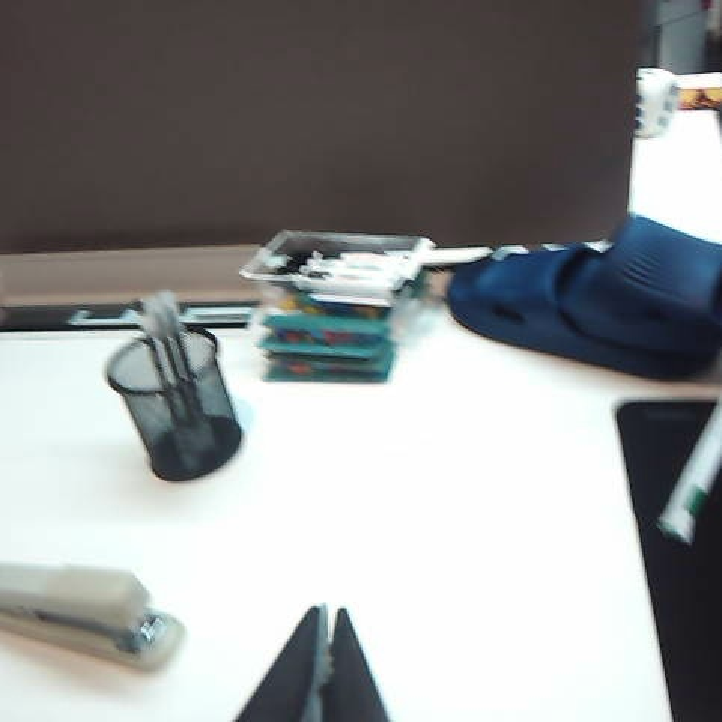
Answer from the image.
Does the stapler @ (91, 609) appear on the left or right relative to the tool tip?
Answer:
left
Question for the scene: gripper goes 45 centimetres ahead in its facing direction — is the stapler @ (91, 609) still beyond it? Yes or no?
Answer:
no
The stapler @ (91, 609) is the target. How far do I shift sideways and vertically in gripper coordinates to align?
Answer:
left 18.0 centimetres, down 27.0 centimetres
